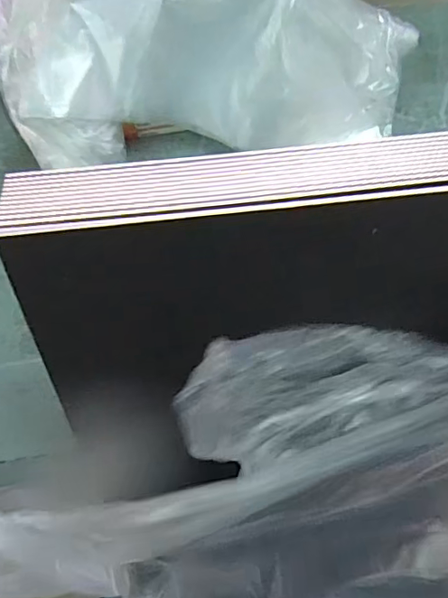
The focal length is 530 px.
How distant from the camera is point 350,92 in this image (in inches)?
16.33

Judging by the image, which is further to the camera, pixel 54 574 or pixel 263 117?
pixel 263 117

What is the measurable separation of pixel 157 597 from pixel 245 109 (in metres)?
0.367

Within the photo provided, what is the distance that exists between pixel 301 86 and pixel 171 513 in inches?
12.26

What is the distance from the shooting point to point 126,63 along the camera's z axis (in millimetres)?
380

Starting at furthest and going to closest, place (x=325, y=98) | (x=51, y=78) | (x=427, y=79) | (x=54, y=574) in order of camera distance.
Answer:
(x=427, y=79)
(x=325, y=98)
(x=51, y=78)
(x=54, y=574)

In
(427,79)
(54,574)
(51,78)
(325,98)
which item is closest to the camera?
(54,574)

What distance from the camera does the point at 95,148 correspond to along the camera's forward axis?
40.4 centimetres

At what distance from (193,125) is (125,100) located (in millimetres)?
55

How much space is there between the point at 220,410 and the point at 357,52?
30.2cm

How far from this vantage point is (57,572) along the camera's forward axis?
33.3 centimetres

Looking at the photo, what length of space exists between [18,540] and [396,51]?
433 millimetres

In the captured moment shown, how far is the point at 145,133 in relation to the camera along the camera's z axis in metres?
0.436

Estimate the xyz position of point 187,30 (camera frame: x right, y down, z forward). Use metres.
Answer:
(-0.025, -0.185, 0.373)

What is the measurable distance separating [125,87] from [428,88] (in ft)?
0.859

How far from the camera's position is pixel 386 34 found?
41.4cm

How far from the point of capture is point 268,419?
0.789 ft

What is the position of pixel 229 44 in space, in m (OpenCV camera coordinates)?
(0.004, -0.180, 0.383)

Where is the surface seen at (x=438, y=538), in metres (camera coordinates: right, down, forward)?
(0.099, 0.111, 0.244)

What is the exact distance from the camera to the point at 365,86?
0.417 meters

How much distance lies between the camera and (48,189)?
8.50 inches

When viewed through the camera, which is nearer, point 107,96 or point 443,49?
point 107,96
